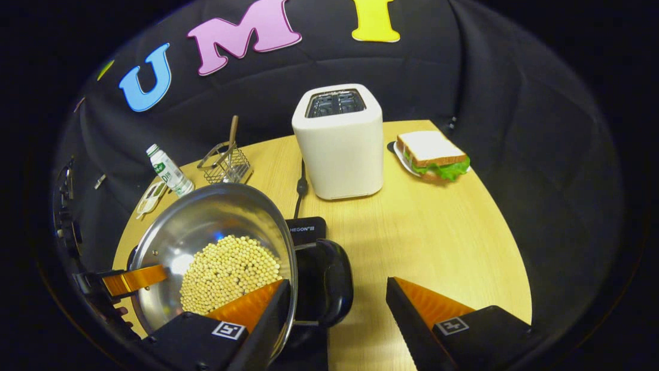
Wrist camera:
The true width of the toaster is 115 millimeters.
